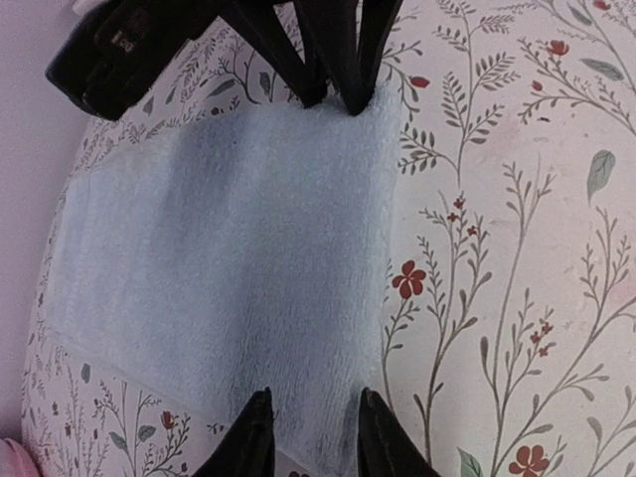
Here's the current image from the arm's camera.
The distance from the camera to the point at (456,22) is 16 cm.
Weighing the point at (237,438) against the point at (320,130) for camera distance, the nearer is the point at (237,438).
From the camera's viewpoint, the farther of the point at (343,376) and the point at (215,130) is the point at (215,130).
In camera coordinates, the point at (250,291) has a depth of 16 cm.
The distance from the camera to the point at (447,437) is 10 cm.
